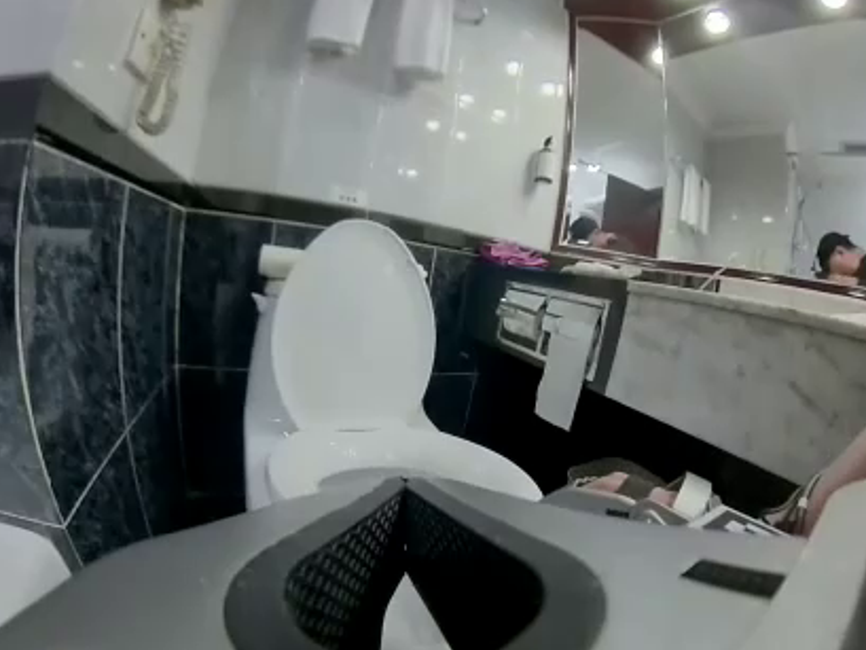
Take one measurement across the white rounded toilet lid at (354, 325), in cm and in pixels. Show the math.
True size ~ 34.2 cm
Edge pixels: (274, 325), (433, 325)
Size in the image = 433 - 274 = 159 px
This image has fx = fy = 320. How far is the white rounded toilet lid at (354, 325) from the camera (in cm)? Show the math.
Distance from the camera = focal length * true size / size in the image = 320 * 34.2 / 159 = 68.8 cm
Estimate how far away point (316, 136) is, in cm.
75.4
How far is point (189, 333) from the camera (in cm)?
74.0
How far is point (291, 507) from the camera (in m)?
0.084
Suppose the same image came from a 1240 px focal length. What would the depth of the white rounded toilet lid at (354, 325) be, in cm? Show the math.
Distance from the camera = focal length * true size / size in the image = 1240 * 34.2 / 159 = 266.7 cm
